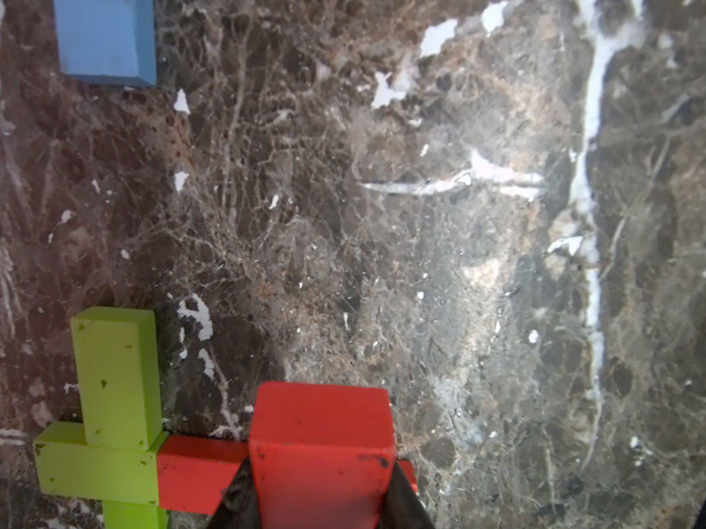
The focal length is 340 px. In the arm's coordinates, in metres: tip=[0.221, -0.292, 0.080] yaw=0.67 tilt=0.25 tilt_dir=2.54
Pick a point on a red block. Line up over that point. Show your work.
Red block: at (316, 414)
Spot straight below the gripper: (318, 471)
Gap right in the image: about 0.000 m
Gap up in the image: about 0.026 m
Image right, in the arm's axes = (cos(yaw), sin(yaw)) = (cos(0.67), sin(0.67)) = (0.784, 0.621)
Image up, in the arm's axes = (-sin(yaw), cos(yaw)) = (-0.621, 0.784)
Move = gap right * image right + gap up * image up = 0.000 * (0.784, 0.621) + 0.026 * (-0.621, 0.784) = (-0.016, 0.020) m
New position = tip + move = (0.221, -0.292) + (-0.016, 0.020) = (0.205, -0.272) m
Length of the move = sqrt((-0.016)^2 + 0.020^2) = 0.026 m
Already lined up (within 0.02 m)? 0.026 >= 0.02, so no
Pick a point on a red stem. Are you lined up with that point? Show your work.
Red stem: at (196, 473)
Spot straight below the gripper: (318, 471)
Gap right in the image: about -0.063 m
Gap up in the image: about -0.050 m
Image right, in the arm's axes = (cos(yaw), sin(yaw)) = (cos(0.67), sin(0.67)) = (0.784, 0.621)
Image up, in the arm's axes = (-sin(yaw), cos(yaw)) = (-0.621, 0.784)
Move = gap right * image right + gap up * image up = -0.063 * (0.784, 0.621) + (-0.050) * (-0.621, 0.784) = (-0.018, -0.078) m
New position = tip + move = (0.221, -0.292) + (-0.018, -0.078) = (0.203, -0.370) m
Length of the move = sqrt((-0.018)^2 + (-0.078)^2) = 0.080 m
Lined up (within 0.02 m)? 0.080 >= 0.02, so no
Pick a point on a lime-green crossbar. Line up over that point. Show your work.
Lime-green crossbar: at (118, 373)
Spot straight below the gripper: (318, 471)
Gap right in the image: about -0.092 m
Gap up in the image: about -0.001 m
Image right, in the arm's axes = (cos(yaw), sin(yaw)) = (cos(0.67), sin(0.67)) = (0.784, 0.621)
Image up, in the arm's axes = (-sin(yaw), cos(yaw)) = (-0.621, 0.784)
Move = gap right * image right + gap up * image up = -0.092 * (0.784, 0.621) + (-0.001) * (-0.621, 0.784) = (-0.072, -0.058) m
New position = tip + move = (0.221, -0.292) + (-0.072, -0.058) = (0.149, -0.350) m
Length of the move = sqrt((-0.072)^2 + (-0.058)^2) = 0.092 m
Already lined up (within 0.02 m)? 0.092 >= 0.02, so no
